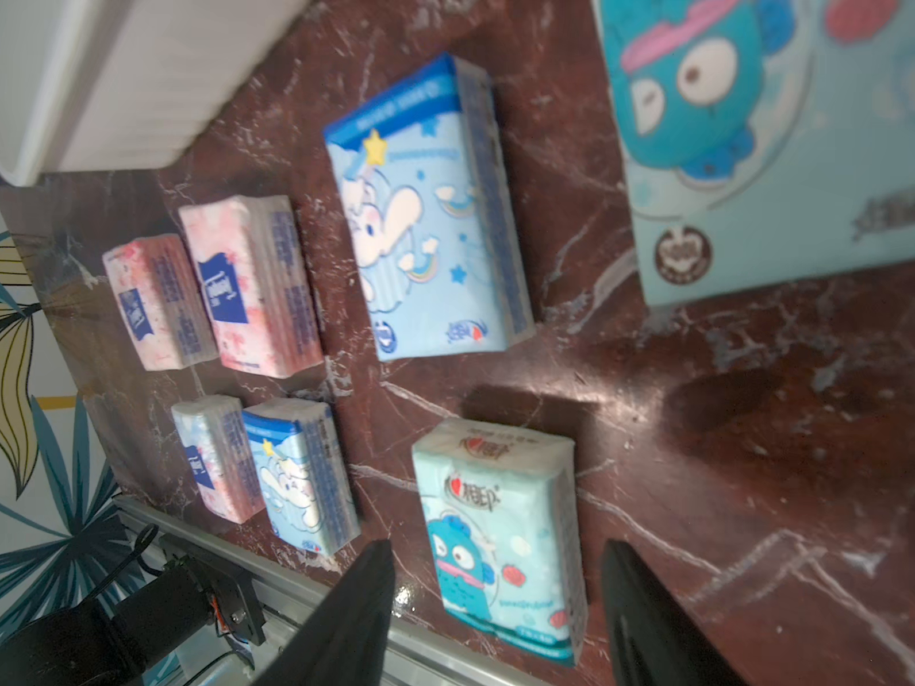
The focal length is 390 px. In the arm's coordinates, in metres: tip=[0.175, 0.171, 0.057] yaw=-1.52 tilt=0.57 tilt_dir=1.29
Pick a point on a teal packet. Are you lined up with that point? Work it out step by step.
Teal packet: at (489, 477)
Going straight down, the gripper lands at: (541, 497)
Offset right in the image: about -0.017 m
Offset up in the image: about 0.002 m
Image right, in the arm's axes = (cos(yaw), sin(yaw)) = (cos(-1.52), sin(-1.52)) = (0.051, -0.999)
Image up, in the arm's axes = (-sin(yaw), cos(yaw)) = (0.999, 0.051)
Move = offset right * image right + offset up * image up = -0.017 * (0.051, -0.999) + 0.002 * (0.999, 0.051) = (0.001, 0.017) m
New position = tip + move = (0.175, 0.171) + (0.001, 0.017) = (0.176, 0.188) m
Length of the move = sqrt(0.001^2 + 0.017^2) = 0.017 m
Lined up (within 0.02 m)? 0.017 < 0.02, so yes
